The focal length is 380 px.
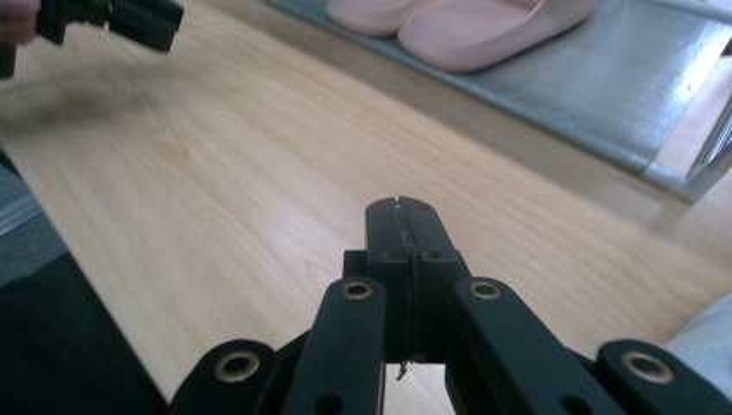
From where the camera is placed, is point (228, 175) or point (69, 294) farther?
point (69, 294)

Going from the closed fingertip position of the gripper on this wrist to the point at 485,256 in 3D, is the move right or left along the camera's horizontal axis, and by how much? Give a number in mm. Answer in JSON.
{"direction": "right", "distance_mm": 65}

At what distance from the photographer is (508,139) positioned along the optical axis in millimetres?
287

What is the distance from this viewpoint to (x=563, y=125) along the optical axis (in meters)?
0.29

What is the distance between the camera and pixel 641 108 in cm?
29.7

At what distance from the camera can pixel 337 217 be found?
0.827 ft

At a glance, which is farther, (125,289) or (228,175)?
(228,175)

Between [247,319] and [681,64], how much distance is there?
16.13 inches

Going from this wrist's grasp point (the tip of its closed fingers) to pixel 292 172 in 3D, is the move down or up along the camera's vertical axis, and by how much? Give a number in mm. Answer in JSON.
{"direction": "up", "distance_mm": 35}

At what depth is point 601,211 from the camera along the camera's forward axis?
244 mm

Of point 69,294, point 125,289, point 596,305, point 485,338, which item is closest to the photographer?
point 485,338

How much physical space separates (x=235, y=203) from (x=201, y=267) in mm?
51

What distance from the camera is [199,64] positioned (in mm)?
370

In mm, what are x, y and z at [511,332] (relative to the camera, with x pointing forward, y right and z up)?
(61, 24, -20)

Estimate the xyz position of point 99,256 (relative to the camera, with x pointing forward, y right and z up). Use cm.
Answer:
(24.3, -17.3, -3.2)

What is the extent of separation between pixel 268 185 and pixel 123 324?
122 millimetres

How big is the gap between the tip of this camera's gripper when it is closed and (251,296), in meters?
0.14

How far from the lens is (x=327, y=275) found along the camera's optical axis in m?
0.23

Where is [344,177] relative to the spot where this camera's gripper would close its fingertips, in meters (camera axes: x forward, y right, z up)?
(0.160, -0.023, 0.031)

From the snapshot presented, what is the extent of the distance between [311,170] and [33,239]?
123.5cm

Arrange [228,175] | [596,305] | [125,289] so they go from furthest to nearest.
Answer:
1. [228,175]
2. [125,289]
3. [596,305]

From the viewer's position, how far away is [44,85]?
14.17 inches

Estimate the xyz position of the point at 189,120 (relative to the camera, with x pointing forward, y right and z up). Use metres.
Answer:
(0.321, -0.151, 0.076)

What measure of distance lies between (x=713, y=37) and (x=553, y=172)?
24.9cm

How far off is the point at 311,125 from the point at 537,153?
177mm

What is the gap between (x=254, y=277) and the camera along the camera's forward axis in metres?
0.23

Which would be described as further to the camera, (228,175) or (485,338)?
(228,175)
